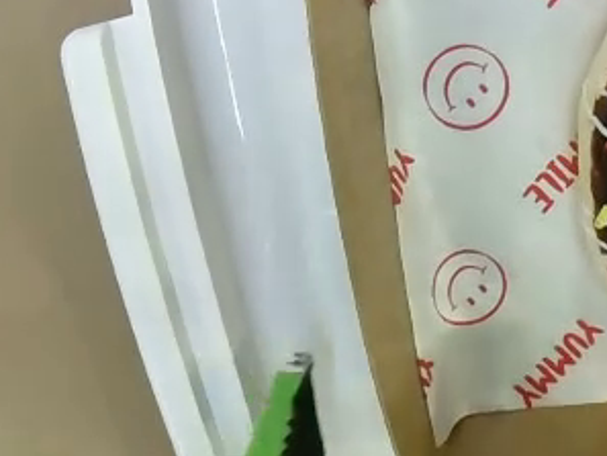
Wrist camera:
What's the distance from my viewpoint to point (258, 240)?
Approximately 162 millimetres.
How far away from the viewer does the bare white tray near (158, 197) sit?
Approximately 146 millimetres.
Work out how far the cardboard box near (336, 93) is from the camera's viewpoint.
Approximately 130 millimetres.
How far into the scene is point (409, 268), counting from the camera?
Approximately 162 millimetres.
Point (99, 454) and point (348, 74): which one is nearer to the camera?
Point (348, 74).
What depth does the camera see point (97, 317) at?
Approximately 187 millimetres.
Depth of point (338, 303) from the viewer?
Approximately 168 millimetres.
What's the distance to point (39, 262) from the camera position?
Approximately 184 millimetres.
